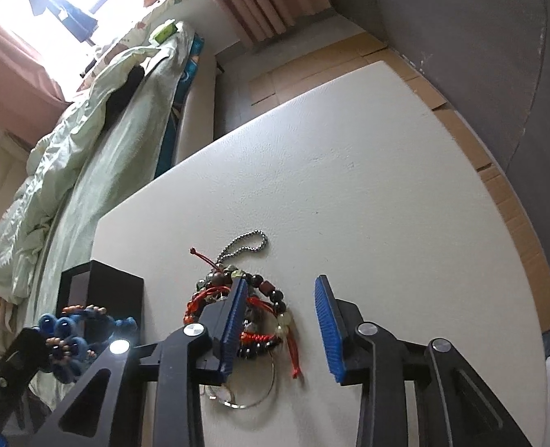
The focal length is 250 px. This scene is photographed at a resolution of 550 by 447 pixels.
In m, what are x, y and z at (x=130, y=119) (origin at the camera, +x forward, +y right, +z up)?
(0.511, -0.361, 0.257)

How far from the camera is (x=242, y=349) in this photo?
0.437 ft

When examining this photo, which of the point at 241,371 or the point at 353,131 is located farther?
the point at 353,131

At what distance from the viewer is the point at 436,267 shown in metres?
0.109

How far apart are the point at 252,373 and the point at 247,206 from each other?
11.8cm

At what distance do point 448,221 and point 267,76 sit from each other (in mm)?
1214

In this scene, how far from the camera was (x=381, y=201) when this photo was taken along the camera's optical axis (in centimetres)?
13.9

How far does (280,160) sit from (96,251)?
0.299 metres

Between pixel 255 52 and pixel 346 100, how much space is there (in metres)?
1.467

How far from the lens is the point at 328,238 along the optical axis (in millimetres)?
147

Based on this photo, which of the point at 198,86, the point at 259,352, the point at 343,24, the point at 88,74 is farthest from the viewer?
the point at 88,74

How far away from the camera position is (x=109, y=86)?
0.553 metres

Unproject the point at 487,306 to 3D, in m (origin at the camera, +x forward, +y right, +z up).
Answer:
(0.085, 0.104, -0.042)

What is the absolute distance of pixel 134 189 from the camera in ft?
1.449

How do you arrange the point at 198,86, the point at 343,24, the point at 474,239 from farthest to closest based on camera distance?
the point at 343,24
the point at 198,86
the point at 474,239

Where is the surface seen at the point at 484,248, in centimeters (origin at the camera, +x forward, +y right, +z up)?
(9.7, 10.9, -1.4)

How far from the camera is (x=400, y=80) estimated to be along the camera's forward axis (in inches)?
6.43

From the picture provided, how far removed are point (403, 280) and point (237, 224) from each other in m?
0.122

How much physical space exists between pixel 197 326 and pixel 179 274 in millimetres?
128

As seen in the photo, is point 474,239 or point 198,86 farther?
point 198,86

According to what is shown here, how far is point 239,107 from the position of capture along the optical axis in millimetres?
1077

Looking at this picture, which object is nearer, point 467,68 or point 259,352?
point 259,352

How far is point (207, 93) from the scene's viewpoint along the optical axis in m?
0.976
